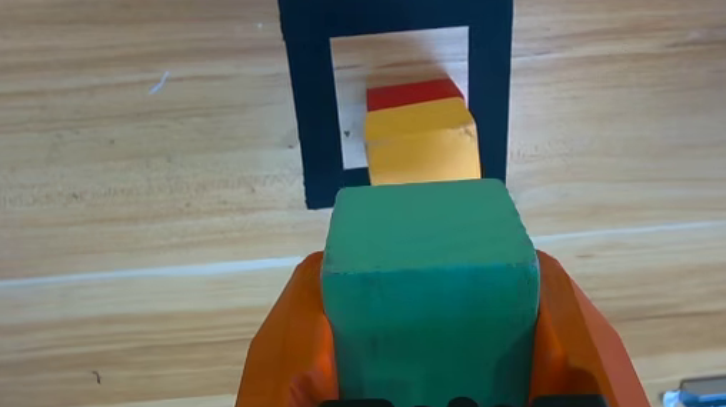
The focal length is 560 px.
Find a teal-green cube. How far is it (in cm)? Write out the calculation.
Pixel: (430, 277)
Endpoints: (324, 304), (540, 292)
Size in pixels = sqrt((540 - 324)^2 + (304 - 292)^2) = 216 px
Physical size ≈ 4.2 cm
Distance = focal length * physical size / size in pixels = 560 * 4.2 / 216 = 10.9 cm
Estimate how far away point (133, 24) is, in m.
0.242
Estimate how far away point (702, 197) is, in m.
0.299
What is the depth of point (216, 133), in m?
0.267
